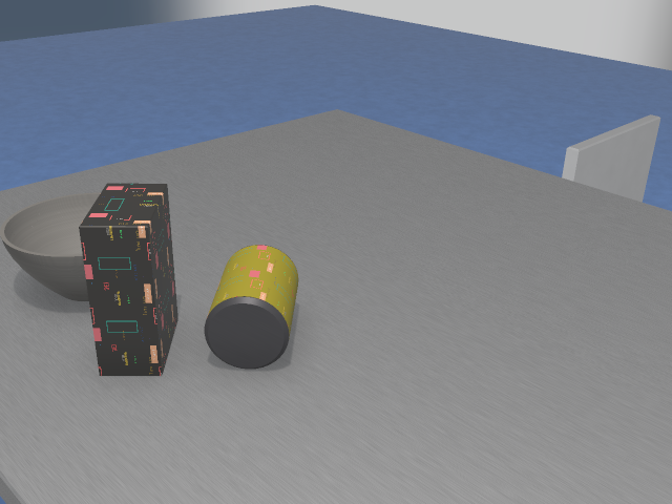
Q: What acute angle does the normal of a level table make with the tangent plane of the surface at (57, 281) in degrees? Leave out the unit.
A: 32
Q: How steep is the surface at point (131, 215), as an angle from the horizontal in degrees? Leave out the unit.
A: 0
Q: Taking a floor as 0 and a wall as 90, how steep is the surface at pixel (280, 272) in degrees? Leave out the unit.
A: 40
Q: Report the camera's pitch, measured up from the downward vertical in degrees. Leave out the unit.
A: 64
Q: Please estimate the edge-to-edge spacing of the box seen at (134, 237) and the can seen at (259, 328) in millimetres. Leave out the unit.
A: 37
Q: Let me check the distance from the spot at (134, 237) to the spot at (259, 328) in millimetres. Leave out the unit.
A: 131
